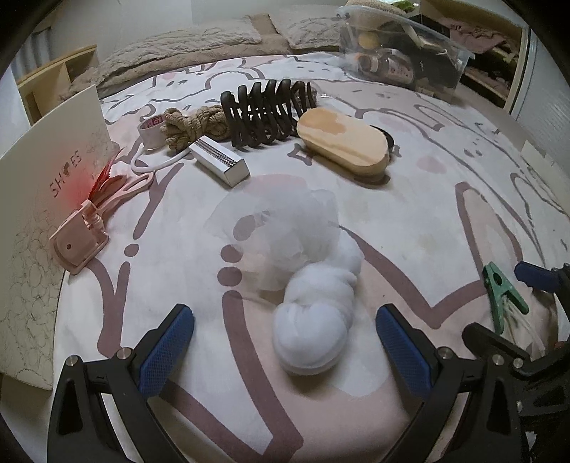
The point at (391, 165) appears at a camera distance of 18 cm.
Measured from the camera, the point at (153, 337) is 7 cm away.
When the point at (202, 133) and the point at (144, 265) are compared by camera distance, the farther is the point at (202, 133).
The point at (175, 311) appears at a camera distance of 9 cm.
